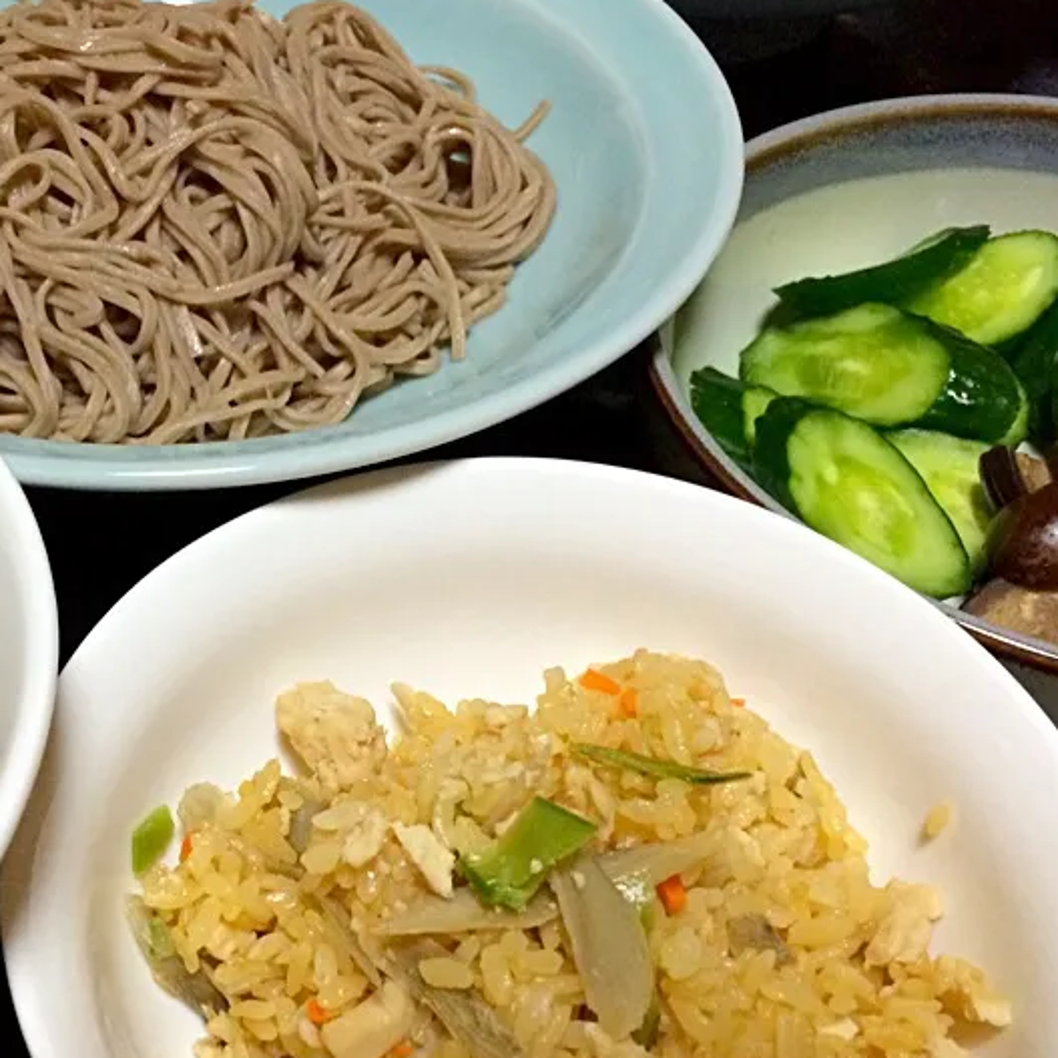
length the green cucumber slice at (892, 374) please
A rough figure will do.

roughly 54 mm

What's the distance to the green cucumber slice at (892, 374) from the camera position? A rough figure will do.

roughly 389 mm

